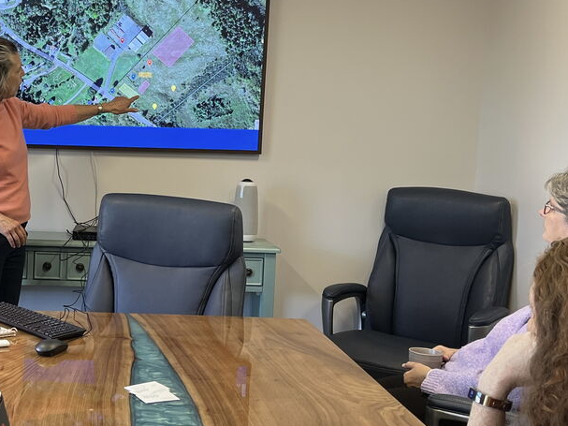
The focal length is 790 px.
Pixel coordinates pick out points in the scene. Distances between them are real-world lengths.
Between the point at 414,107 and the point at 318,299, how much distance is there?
113cm

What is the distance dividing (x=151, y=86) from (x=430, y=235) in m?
1.54

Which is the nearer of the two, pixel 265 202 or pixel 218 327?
pixel 218 327

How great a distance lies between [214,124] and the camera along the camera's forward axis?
394cm

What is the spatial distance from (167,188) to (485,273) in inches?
62.8

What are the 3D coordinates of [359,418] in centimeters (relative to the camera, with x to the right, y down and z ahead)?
(16, 43, 167)

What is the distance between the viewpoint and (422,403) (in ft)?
8.97

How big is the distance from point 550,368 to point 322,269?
300 cm

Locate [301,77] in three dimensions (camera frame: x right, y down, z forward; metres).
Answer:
(0.09, -0.69, 4.03)

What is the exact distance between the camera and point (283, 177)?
13.3ft

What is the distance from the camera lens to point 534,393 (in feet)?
3.97

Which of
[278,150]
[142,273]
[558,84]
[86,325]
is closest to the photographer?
[86,325]

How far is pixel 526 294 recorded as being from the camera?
12.0 feet

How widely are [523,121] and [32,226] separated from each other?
7.94 ft

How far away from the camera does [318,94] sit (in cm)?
406

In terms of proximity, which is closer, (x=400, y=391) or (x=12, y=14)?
(x=400, y=391)

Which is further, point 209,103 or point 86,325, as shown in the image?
point 209,103

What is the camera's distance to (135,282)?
2.71m

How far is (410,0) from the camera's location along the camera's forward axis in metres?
4.07

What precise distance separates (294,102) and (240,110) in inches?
11.4

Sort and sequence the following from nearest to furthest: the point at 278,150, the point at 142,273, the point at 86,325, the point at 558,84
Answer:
the point at 86,325 → the point at 142,273 → the point at 558,84 → the point at 278,150

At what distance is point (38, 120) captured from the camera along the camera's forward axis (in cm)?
345

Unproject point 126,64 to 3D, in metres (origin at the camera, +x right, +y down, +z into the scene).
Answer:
(-0.77, -0.73, 3.84)
